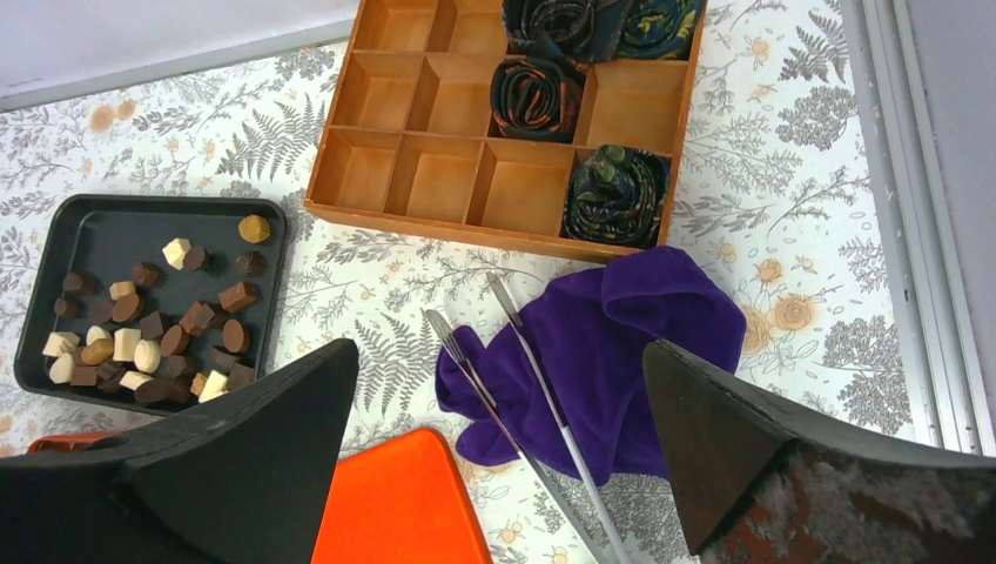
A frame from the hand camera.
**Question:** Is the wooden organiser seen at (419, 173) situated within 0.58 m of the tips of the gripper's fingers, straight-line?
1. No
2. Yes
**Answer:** 2

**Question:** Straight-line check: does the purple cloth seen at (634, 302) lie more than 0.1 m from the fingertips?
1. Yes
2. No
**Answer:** 1

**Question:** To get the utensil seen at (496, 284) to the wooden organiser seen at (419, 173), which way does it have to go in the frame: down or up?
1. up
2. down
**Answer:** 1

